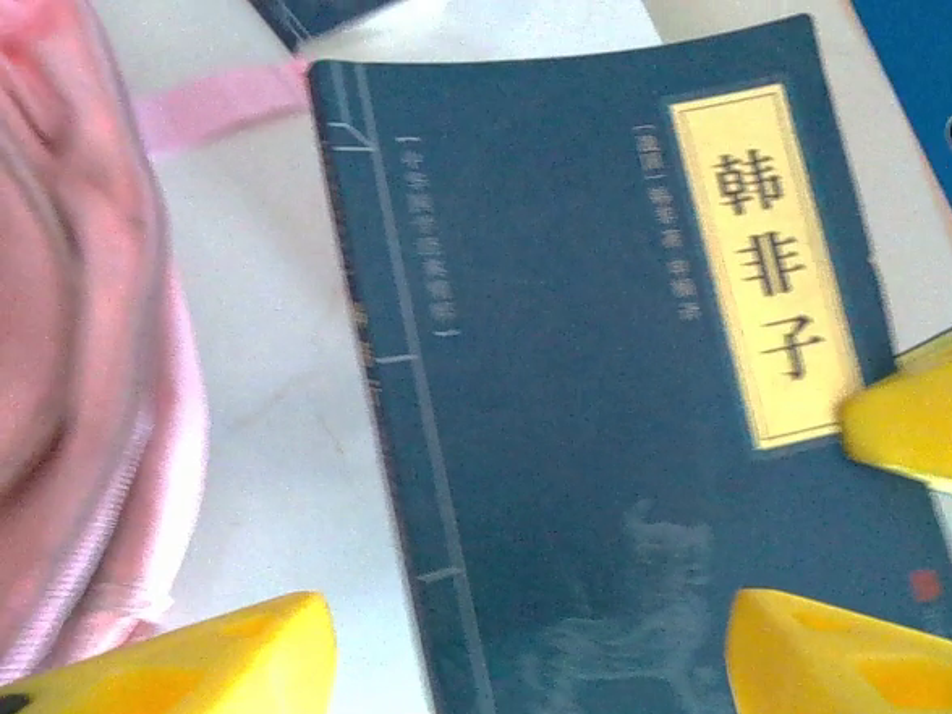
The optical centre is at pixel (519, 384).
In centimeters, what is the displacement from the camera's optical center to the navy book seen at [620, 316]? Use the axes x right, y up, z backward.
(2.5, 1.7, -15.4)
